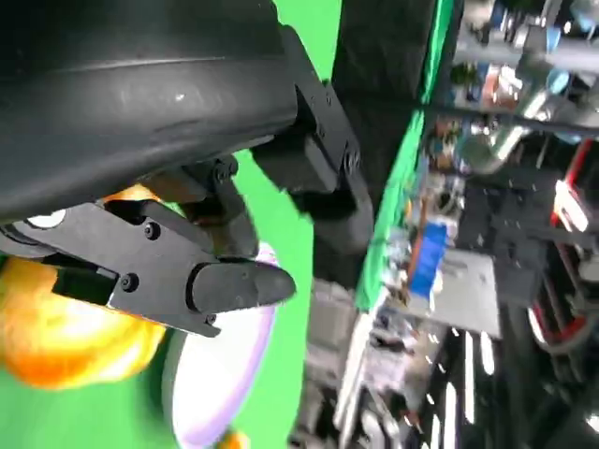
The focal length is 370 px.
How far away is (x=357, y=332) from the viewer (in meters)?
1.35

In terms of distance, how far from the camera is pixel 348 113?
3.111 ft

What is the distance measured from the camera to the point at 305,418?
395.4cm

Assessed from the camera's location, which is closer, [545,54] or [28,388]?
[28,388]

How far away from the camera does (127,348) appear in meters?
0.17

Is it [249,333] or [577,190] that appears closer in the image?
[249,333]

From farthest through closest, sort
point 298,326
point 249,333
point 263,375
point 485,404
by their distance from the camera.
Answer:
point 485,404 → point 298,326 → point 263,375 → point 249,333

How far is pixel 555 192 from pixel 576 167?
3584mm

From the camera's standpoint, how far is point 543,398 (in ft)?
13.89

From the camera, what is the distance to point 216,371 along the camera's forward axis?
0.37 metres

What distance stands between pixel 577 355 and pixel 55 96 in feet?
17.16

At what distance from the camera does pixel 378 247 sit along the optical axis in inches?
43.20

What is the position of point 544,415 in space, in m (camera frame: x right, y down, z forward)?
(2.697, 2.147, 4.097)

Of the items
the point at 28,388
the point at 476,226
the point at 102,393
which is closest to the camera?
the point at 28,388

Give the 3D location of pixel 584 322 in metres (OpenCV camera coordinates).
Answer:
(3.199, 1.107, 4.162)

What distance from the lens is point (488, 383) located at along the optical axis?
17.342 feet

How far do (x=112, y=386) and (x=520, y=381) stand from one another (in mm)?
5553

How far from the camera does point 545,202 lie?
2251 millimetres

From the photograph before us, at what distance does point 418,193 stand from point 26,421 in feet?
4.69

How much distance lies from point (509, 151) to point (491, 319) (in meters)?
0.68

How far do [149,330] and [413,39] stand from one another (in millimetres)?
860

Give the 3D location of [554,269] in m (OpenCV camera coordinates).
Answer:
(3.711, 0.656, 5.417)

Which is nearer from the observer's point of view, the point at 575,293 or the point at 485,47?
the point at 485,47
